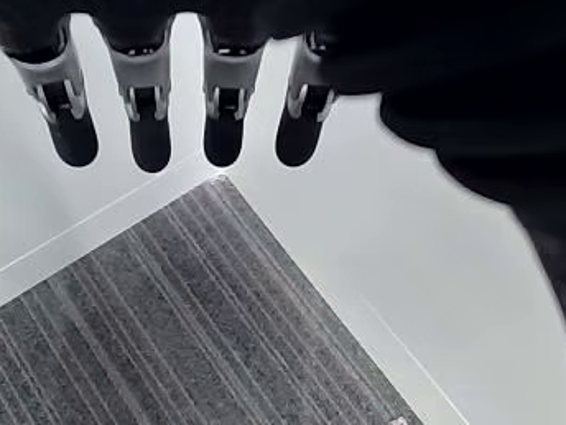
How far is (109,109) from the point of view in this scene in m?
0.397

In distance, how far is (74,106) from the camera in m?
0.124

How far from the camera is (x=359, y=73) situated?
0.087 metres

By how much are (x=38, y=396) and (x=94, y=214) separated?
0.240m

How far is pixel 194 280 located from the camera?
641mm

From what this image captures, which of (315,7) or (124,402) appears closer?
(315,7)

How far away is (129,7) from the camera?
8.0cm

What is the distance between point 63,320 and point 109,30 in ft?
1.937

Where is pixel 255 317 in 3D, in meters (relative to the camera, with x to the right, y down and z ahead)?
(-0.036, 0.133, 0.640)

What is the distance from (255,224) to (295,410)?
0.243 metres

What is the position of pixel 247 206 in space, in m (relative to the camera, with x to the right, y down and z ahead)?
(-0.050, -0.011, 0.687)

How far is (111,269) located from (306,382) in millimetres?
289

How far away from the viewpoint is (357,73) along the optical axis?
87 millimetres

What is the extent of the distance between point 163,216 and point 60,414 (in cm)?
28.0

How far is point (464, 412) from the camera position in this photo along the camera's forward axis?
0.495 metres

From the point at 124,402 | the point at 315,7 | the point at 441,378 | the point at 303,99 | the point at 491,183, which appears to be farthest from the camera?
the point at 124,402

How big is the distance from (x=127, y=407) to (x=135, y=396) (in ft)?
0.054

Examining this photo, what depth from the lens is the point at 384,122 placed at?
0.101 m

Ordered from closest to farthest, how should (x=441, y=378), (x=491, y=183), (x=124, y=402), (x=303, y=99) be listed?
(x=491, y=183)
(x=303, y=99)
(x=441, y=378)
(x=124, y=402)

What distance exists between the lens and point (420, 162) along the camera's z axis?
1.110ft

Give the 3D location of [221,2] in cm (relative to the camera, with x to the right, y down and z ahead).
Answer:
(-1.0, -3.4, 8.0)

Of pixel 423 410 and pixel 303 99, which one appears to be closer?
pixel 303 99
